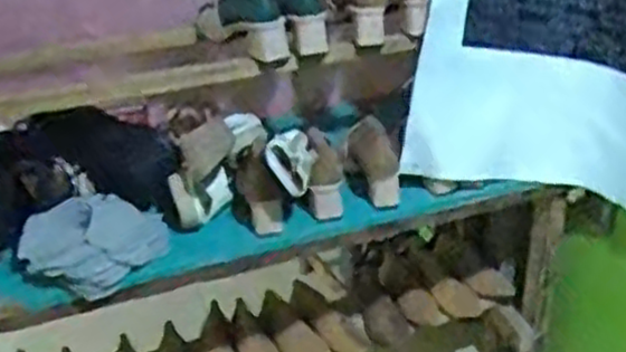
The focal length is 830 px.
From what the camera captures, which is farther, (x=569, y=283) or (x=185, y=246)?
(x=569, y=283)

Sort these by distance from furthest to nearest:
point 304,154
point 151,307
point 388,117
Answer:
point 151,307
point 388,117
point 304,154

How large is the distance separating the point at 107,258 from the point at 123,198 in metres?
0.168

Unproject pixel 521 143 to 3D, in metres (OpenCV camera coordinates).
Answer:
(0.362, -0.057, 1.428)

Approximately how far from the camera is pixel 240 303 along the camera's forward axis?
176.6 cm

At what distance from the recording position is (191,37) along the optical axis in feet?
4.555

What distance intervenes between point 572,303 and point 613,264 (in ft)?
0.488

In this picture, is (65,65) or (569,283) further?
(569,283)

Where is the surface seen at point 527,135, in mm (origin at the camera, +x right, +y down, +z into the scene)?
(371, -71, 1421)

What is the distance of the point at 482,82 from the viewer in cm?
139.2

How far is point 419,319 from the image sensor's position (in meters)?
1.730

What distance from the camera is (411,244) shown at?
1967 mm

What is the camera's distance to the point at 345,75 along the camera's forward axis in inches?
54.75

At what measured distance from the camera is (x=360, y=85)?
1.409m

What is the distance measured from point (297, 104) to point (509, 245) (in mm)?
556

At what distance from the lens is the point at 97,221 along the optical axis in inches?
50.17

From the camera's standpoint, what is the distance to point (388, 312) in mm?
1744

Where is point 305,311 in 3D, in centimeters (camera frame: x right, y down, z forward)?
(-1.4, 27.9, 172.3)

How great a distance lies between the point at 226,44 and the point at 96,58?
0.686ft

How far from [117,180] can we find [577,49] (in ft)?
2.559

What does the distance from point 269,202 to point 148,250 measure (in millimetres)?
199

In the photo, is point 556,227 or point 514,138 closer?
point 514,138

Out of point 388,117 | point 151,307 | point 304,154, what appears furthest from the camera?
point 151,307
